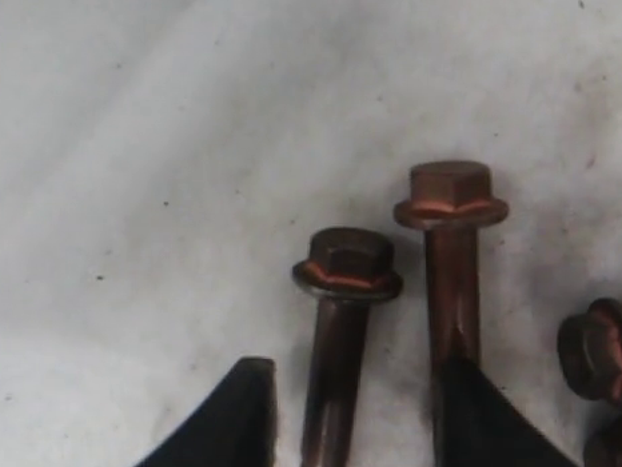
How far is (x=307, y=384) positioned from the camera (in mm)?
135

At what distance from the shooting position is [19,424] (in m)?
0.14

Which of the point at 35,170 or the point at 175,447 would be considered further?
the point at 35,170

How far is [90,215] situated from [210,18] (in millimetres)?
44

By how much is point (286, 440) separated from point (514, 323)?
5.3 centimetres

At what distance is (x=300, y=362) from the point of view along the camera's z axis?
13.4 cm

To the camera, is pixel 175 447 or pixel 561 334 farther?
pixel 561 334

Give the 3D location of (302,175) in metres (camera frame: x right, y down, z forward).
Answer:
(-0.002, -0.011, 0.127)

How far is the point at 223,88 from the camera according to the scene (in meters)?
0.12

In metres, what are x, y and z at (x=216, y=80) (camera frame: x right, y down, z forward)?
(-0.018, -0.029, 0.124)

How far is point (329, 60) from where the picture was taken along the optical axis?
122mm

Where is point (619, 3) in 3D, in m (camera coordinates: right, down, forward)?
(0.056, -0.042, 0.117)

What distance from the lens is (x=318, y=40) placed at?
0.12 meters

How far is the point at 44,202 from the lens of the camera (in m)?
0.13

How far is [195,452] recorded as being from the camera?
8.3 cm

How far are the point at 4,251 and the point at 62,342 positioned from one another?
0.02 meters

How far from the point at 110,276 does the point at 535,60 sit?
92mm

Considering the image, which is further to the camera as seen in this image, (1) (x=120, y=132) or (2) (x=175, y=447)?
(1) (x=120, y=132)

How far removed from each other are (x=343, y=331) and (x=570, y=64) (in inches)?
2.55

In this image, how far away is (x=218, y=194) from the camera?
12.8 centimetres

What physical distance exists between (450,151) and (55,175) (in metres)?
0.08
